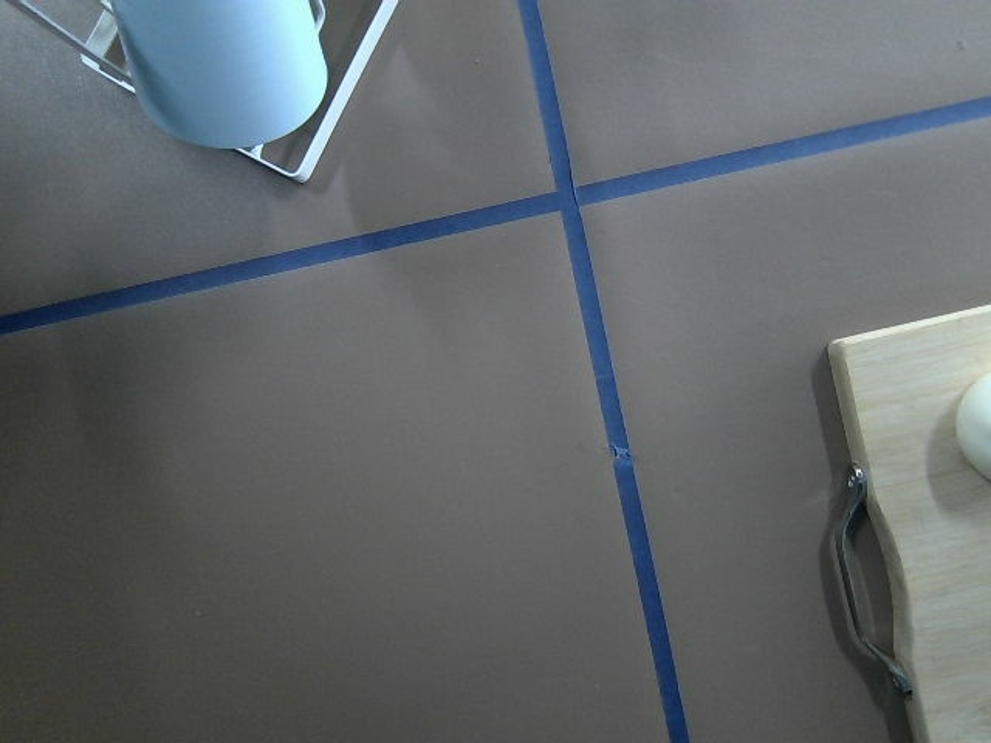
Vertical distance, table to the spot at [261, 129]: 9.8 centimetres.
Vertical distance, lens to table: 37.1 centimetres.
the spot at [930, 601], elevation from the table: 1.6 centimetres.
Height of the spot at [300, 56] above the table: 10.4 centimetres.
